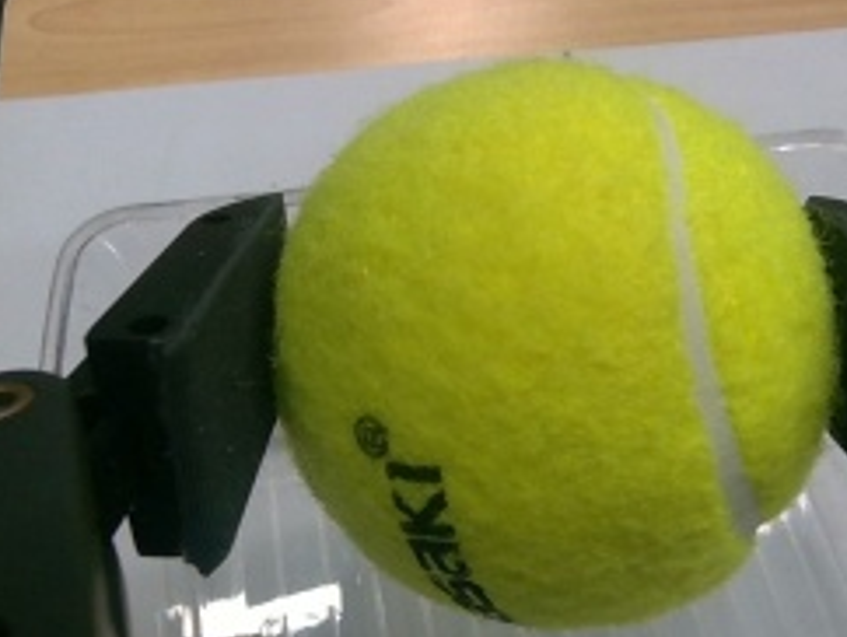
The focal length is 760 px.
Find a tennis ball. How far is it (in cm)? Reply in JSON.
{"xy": [558, 306], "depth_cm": 7.3}
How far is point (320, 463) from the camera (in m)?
0.090
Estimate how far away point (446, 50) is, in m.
0.302
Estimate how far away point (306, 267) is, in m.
0.088
